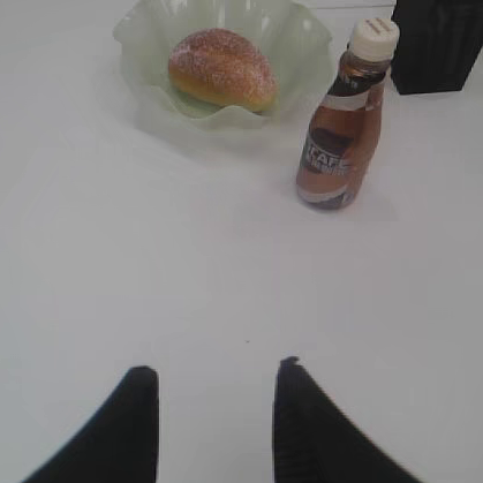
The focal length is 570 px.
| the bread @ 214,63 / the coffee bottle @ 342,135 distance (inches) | 6 |
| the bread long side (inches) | 4 |
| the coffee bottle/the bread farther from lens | bread |
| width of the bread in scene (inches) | 3 |
